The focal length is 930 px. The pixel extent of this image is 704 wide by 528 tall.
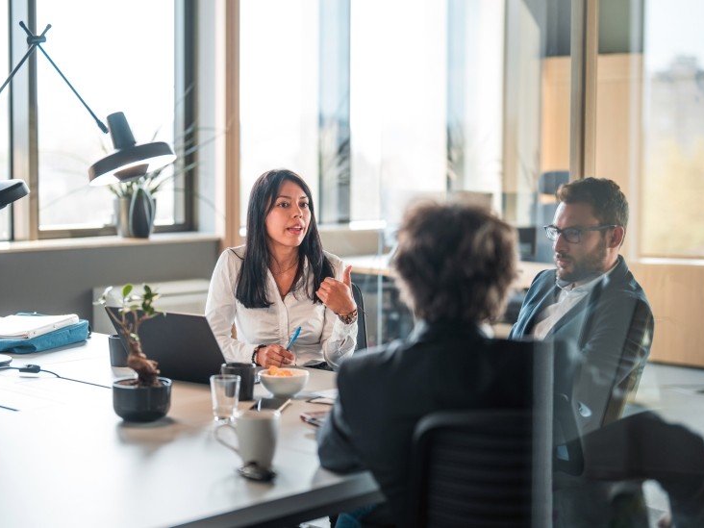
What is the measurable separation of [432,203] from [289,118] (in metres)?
3.41

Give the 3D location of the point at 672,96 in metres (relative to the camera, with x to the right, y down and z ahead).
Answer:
(0.54, -0.28, 1.57)

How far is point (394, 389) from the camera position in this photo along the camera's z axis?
1.47m

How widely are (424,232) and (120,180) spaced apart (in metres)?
1.54

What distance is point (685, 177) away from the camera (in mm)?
1564

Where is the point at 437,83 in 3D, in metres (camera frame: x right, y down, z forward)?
(0.24, -0.52, 2.65)

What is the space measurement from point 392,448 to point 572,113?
2.29ft

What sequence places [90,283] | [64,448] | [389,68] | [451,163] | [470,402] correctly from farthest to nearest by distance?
[90,283], [389,68], [451,163], [64,448], [470,402]

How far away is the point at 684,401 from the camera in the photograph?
1.58 meters

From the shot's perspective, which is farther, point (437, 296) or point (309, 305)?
point (309, 305)

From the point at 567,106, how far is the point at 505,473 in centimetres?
68

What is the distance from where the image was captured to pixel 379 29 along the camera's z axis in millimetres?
3751

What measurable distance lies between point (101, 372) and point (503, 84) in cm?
131

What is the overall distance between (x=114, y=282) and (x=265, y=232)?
1.87 meters

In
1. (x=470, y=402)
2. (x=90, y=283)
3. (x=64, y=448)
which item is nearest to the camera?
(x=470, y=402)

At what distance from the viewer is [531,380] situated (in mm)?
1520

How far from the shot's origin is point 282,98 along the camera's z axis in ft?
16.3

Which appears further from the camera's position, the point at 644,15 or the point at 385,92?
the point at 385,92

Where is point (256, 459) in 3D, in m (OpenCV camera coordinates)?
(-0.16, 0.33, 1.55)

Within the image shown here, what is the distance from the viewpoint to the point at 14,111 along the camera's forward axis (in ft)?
14.5

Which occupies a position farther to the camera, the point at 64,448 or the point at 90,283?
the point at 90,283

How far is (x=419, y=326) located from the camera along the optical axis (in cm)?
155

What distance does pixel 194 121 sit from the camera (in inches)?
206
